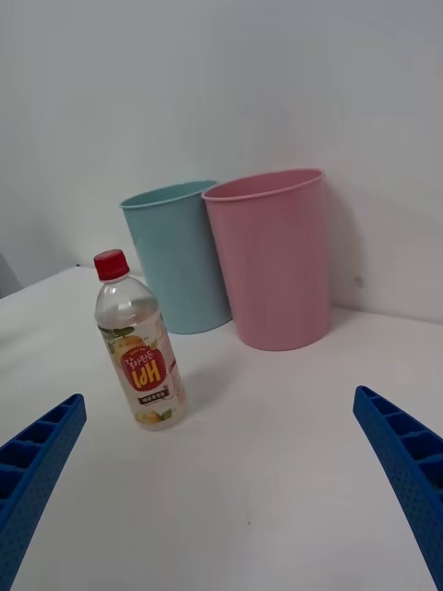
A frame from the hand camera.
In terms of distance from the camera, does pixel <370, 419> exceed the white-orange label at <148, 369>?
No
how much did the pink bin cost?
i can't tell its price from a photo.
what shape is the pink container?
it's a rounded, open-topped shape that gets narrower toward the bottom.
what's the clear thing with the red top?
a plastic drink bottle
